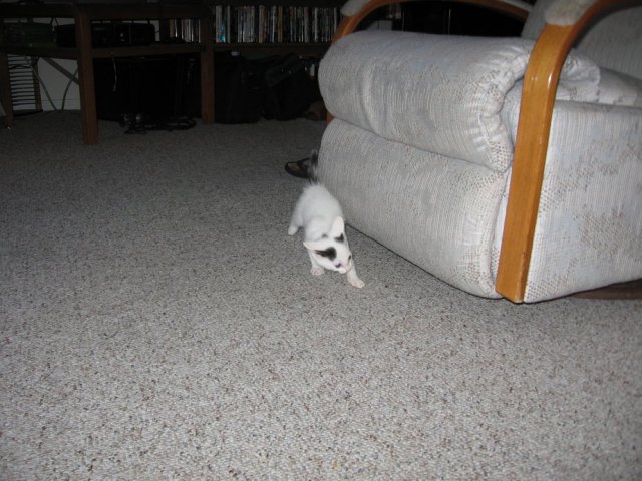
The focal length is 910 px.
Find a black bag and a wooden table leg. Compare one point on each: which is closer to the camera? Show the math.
Black bag: at (237, 89), depth: about 411.4 cm
Wooden table leg: at (86, 78), depth: about 361.1 cm
Comparison: 361.1 < 411.4
Closer to the camera: wooden table leg
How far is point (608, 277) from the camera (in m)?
2.380
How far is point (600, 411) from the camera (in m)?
2.180
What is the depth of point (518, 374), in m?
2.270
